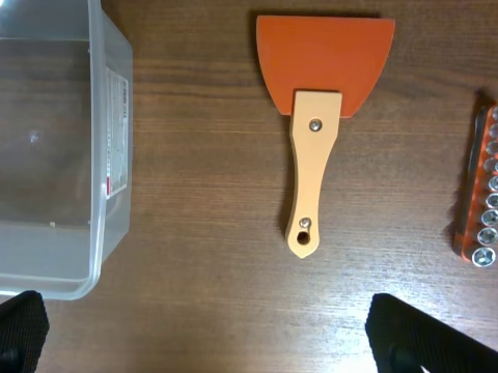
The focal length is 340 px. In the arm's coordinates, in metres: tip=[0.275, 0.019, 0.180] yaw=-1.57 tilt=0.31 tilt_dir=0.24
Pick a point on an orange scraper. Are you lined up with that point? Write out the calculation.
Orange scraper: pixel (323, 53)
Where the gripper would land: (222, 197)
Offset right in the picture ≈ 0.074 m
Offset up in the picture ≈ 0.111 m
Picture right, in the arm's axes = (cos(yaw), sin(yaw)) = (cos(-1.57), sin(-1.57)) = (0.001, -1.000)
Picture up, in the arm's axes = (-sin(yaw), cos(yaw)) = (1.000, 0.001)
Move = offset right × picture right + offset up × picture up = 0.074 × (0.001, -1.000) + 0.111 × (1.000, 0.001) = (0.111, -0.074) m
New position = tip + move = (0.275, 0.019) + (0.111, -0.074) = (0.386, -0.055) m
Distance to move = √(0.111² + (-0.074)²) = 0.133 m
Lined up (within 0.02 m)? 0.133 ≥ 0.02, so no
